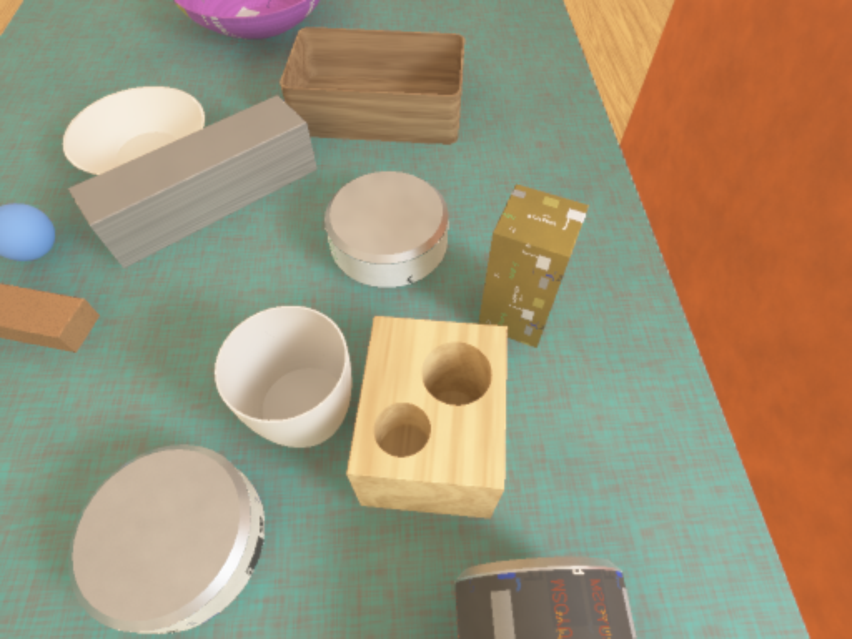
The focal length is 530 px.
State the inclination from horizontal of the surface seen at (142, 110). approximately 40°
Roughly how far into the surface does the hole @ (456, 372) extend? approximately 61 millimeters
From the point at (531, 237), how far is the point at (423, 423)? approximately 110 millimeters
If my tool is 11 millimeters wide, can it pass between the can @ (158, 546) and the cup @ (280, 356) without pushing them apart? yes
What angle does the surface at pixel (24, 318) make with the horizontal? approximately 0°
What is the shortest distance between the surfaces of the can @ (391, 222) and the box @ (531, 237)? approximately 42 millimeters
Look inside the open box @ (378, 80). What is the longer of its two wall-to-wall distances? approximately 140 millimeters
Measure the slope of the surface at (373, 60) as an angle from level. approximately 90°
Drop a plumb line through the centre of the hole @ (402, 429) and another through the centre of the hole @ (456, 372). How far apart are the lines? approximately 40 millimeters
